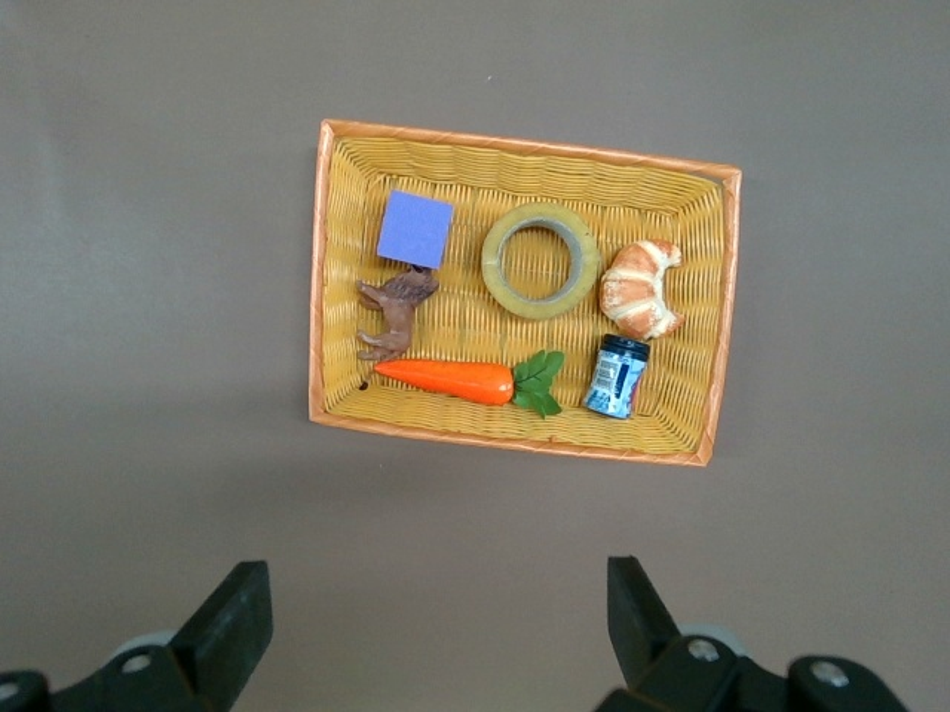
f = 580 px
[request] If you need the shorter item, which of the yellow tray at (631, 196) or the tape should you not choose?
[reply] The yellow tray.
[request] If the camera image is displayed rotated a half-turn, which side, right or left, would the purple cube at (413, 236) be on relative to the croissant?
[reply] Right.
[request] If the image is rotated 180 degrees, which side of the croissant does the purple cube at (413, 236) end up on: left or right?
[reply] Right.
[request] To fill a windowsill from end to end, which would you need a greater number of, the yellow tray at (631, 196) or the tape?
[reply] The tape.
